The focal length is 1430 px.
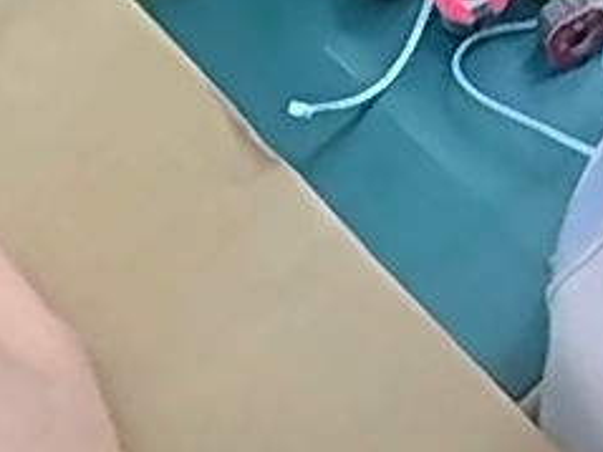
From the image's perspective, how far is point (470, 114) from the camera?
14.82 inches

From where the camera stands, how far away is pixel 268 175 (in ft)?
0.931

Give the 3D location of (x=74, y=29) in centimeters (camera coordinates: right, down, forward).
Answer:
(-5.0, -4.3, 31.9)

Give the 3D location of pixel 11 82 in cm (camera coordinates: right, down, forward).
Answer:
(-6.3, -3.1, 31.9)

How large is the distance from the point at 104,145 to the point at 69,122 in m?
0.011

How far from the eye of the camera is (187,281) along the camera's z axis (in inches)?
10.88

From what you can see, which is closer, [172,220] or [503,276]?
[172,220]

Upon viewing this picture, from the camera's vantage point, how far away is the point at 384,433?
0.844 feet

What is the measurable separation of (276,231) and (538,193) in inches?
4.32

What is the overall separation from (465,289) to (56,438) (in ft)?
0.458

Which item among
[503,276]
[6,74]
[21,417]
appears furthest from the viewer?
[503,276]

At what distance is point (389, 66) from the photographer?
38.5 cm

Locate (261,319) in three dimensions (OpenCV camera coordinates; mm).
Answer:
(-7, 17, 269)

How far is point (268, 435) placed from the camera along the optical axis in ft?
0.847

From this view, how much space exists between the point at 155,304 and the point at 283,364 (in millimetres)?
29

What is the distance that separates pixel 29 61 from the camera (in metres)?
0.319

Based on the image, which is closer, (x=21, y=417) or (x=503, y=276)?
(x=21, y=417)

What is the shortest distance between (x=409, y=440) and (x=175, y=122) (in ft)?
0.281

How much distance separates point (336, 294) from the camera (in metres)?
0.268

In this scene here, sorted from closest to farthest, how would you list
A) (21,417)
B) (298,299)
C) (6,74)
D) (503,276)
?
(21,417), (298,299), (6,74), (503,276)

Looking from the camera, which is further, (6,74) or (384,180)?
(384,180)

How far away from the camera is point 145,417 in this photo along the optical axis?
26.2 cm

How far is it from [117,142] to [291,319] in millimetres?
60
